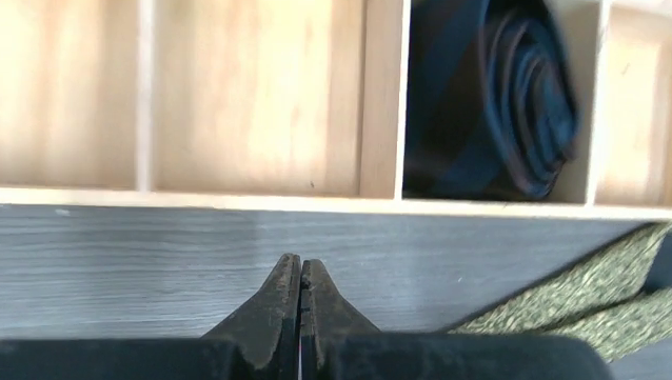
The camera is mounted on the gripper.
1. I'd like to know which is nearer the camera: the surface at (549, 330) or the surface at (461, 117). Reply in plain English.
That's the surface at (461, 117).
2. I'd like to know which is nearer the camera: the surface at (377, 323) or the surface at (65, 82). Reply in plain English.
That's the surface at (65, 82).
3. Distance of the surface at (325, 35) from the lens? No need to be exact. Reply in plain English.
The depth is 24 centimetres.
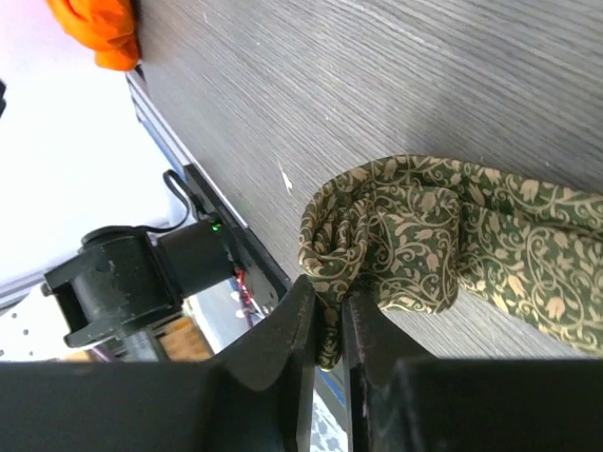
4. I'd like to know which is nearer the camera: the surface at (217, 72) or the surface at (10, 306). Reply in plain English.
That's the surface at (217, 72).
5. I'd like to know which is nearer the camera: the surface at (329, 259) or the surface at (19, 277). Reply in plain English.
That's the surface at (329, 259).
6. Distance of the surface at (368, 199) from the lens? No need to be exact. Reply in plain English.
The depth is 14 centimetres.
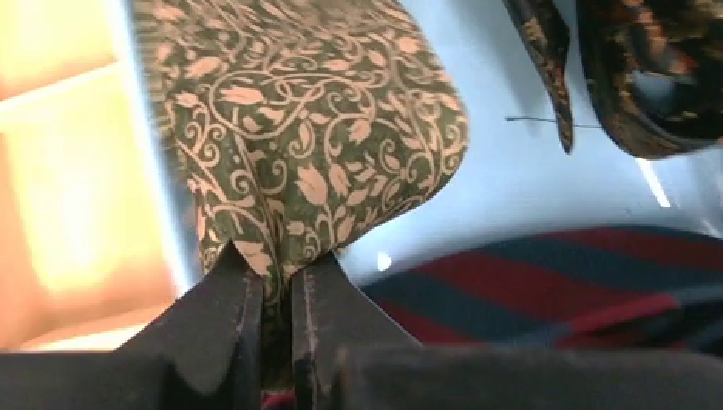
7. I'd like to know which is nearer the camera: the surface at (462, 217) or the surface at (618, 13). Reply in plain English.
That's the surface at (618, 13).
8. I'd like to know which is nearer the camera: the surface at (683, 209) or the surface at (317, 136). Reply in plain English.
That's the surface at (317, 136).
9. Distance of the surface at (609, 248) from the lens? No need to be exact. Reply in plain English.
The depth is 26 centimetres.
